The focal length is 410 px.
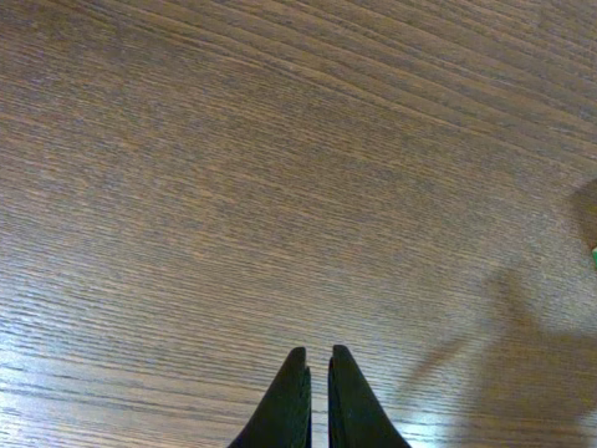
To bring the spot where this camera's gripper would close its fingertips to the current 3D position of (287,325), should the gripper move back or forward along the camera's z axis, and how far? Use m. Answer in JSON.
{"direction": "forward", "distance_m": 0.092}

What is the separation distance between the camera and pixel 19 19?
0.159 metres

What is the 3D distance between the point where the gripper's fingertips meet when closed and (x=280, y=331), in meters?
0.094

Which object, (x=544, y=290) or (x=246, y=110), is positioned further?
(x=544, y=290)

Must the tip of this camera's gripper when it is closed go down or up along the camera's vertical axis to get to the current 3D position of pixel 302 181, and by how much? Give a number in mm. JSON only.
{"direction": "up", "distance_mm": 53}

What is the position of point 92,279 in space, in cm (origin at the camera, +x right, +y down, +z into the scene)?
(-8.8, 2.4, 17.8)

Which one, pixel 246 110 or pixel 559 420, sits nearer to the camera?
pixel 246 110

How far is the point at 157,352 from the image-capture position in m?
0.186

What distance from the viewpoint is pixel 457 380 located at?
0.198 meters

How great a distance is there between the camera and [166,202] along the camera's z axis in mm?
174

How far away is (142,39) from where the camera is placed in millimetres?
162

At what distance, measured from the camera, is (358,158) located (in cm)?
17.5

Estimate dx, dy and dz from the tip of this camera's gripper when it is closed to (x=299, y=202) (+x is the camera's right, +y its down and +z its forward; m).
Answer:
(-0.005, -0.043, 0.082)

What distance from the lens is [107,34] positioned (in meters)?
0.161

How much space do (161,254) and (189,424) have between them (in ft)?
0.275

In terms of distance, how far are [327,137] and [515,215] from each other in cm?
9.6

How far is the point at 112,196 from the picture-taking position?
0.565ft

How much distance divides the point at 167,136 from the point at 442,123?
0.117 m

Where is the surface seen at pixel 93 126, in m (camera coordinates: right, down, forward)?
(-0.082, -0.039, 0.167)

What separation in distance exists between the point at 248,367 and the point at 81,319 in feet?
0.250

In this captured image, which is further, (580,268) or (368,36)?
(580,268)

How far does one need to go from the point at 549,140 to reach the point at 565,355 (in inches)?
4.38

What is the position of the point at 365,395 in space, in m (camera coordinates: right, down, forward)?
(0.012, 0.030, 0.069)

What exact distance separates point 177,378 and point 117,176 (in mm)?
95

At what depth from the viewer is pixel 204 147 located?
0.560ft
